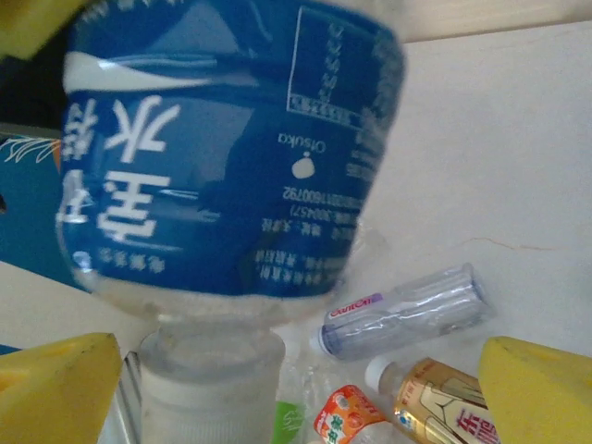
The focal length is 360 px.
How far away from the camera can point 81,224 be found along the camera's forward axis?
0.206ft

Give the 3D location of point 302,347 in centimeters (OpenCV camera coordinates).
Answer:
(1.0, 15.0, 43.5)

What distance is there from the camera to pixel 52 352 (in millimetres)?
79

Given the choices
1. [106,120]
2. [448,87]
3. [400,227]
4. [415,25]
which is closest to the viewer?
[106,120]

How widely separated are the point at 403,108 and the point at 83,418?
1.801ft

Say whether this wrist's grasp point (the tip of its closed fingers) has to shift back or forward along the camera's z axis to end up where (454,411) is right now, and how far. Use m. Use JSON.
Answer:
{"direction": "forward", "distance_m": 0.160}

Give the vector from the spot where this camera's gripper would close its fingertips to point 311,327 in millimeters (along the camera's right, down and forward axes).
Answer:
(19, 96, 350)

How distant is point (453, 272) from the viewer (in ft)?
1.076

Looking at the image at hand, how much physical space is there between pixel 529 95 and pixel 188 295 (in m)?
0.482

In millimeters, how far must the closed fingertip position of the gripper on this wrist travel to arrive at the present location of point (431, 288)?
266

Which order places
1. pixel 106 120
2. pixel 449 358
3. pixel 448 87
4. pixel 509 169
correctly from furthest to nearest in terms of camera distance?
pixel 448 87 > pixel 509 169 > pixel 449 358 > pixel 106 120

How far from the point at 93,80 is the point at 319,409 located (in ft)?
1.209

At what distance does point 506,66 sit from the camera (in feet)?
1.493

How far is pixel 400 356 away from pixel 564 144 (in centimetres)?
26.8

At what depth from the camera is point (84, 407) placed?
0.264 ft

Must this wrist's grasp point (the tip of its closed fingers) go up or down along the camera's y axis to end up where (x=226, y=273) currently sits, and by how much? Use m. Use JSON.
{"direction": "up", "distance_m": 0.025}

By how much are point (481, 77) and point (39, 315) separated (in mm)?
745

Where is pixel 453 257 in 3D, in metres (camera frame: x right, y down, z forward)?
(0.166, 0.037, 0.378)

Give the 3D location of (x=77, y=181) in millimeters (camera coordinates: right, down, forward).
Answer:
(-38, -7, 63)

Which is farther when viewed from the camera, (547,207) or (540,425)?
(547,207)

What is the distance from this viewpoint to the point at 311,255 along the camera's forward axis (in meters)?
0.064

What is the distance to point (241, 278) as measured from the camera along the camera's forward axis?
6.1 cm

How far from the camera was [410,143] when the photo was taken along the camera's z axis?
0.496m

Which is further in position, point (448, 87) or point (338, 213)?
point (448, 87)

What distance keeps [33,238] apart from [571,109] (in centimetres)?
71.7

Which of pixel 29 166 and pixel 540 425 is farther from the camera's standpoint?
pixel 29 166

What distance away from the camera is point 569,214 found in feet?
1.074
